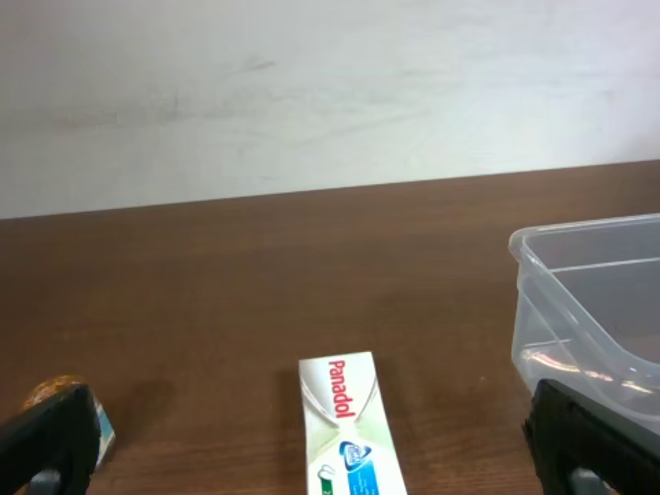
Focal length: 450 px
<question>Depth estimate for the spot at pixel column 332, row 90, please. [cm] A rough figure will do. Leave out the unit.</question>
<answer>56</answer>
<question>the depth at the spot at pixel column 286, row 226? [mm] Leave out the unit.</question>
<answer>529</answer>
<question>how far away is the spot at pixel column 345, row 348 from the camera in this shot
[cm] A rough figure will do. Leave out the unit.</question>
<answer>35</answer>
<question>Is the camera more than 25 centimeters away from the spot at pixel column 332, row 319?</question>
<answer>yes</answer>
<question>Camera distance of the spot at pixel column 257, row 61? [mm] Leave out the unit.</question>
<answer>532</answer>
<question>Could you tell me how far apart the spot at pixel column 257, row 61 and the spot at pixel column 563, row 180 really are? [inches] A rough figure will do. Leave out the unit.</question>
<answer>17</answer>
